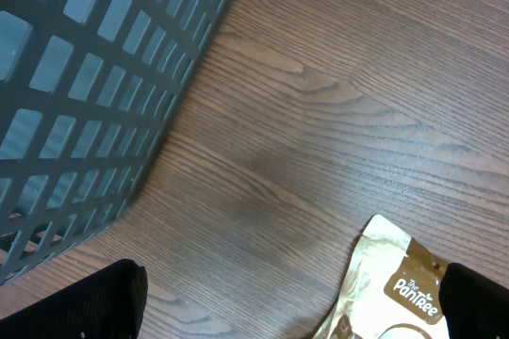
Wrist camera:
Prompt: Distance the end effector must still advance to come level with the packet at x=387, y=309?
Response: 135 millimetres

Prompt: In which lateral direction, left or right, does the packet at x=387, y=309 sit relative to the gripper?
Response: right

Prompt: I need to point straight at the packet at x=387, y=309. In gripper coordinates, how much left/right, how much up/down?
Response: 97 millimetres to the right and 179 millimetres down

